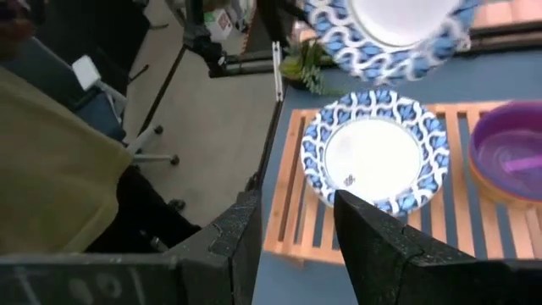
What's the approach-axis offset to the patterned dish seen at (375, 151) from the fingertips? 277 mm from the fingertips.
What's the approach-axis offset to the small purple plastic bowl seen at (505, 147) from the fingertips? 216 mm from the fingertips.
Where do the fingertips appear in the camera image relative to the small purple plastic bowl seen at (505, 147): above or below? In the camera image, the fingertips are below the small purple plastic bowl seen at (505, 147).
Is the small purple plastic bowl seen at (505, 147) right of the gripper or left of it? Right, I think.
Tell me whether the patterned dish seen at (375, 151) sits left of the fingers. Nope.
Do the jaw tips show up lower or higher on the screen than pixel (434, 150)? The jaw tips are lower in the picture.
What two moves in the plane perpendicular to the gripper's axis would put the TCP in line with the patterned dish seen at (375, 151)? The in-plane displacement from the gripper axis to the patterned dish seen at (375, 151) amounts to 133 mm right and 81 mm down.
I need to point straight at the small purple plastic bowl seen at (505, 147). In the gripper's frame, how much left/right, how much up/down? The gripper should go 269 mm right and 54 mm down.
